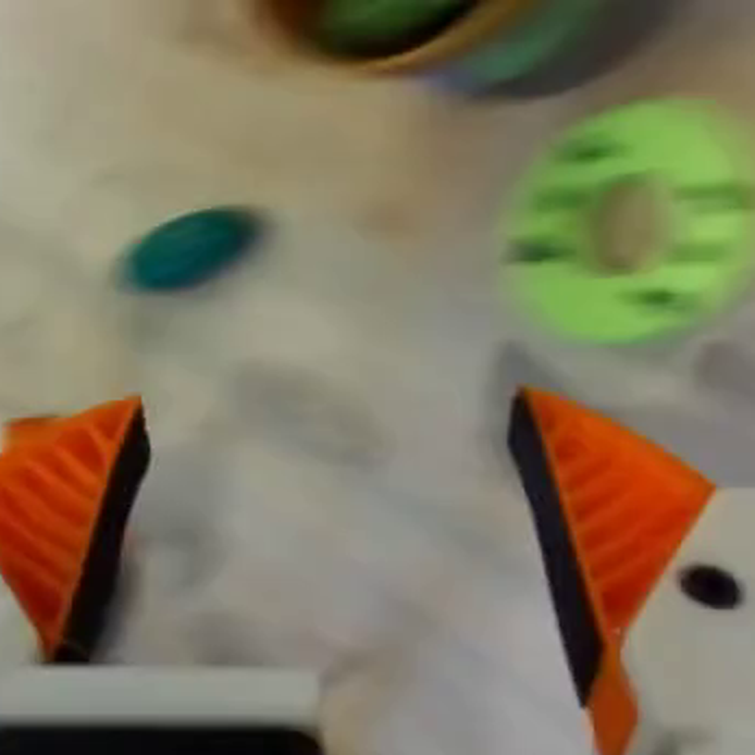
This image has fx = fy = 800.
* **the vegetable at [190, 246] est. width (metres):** 0.038
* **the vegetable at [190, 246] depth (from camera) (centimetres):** 41.5
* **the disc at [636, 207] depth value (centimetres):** 30.1
